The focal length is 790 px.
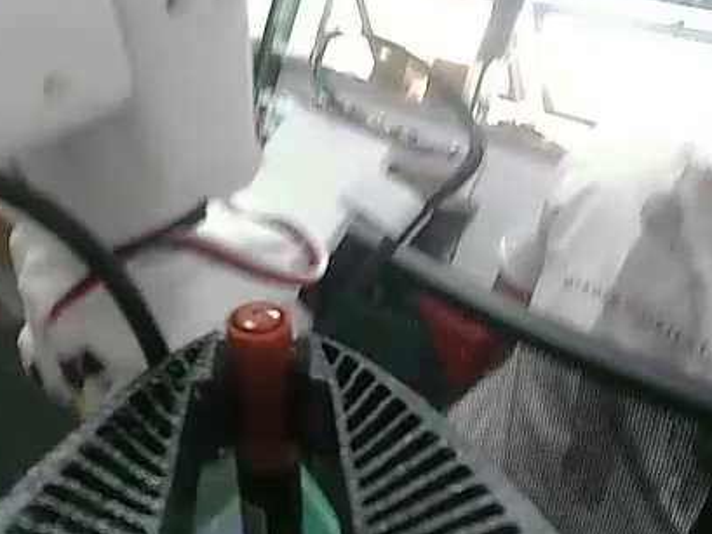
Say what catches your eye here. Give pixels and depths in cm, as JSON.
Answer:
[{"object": "red-capped pen", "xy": [258, 369], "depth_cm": 12.9}]

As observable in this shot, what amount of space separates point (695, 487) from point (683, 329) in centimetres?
13.7

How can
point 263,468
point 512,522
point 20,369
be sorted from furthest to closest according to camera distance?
point 20,369
point 263,468
point 512,522

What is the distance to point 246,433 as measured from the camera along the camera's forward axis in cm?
13.4

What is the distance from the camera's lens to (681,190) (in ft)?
2.20

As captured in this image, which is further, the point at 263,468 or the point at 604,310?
the point at 604,310

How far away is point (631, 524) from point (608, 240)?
0.24 m

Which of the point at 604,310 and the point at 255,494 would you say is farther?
the point at 604,310

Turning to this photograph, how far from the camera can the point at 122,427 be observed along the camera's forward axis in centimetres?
10.9

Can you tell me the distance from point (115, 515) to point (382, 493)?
0.03 m

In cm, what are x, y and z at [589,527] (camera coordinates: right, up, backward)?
(18.8, -21.1, -65.2)

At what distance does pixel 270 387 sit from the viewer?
5.12 inches

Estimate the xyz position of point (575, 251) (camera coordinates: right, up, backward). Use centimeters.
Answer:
(20.1, 1.4, -73.4)

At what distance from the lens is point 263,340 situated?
5.03 inches

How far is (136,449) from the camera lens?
0.337 feet

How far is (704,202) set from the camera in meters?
0.66

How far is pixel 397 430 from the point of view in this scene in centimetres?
10.7

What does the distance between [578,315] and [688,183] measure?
0.14 meters
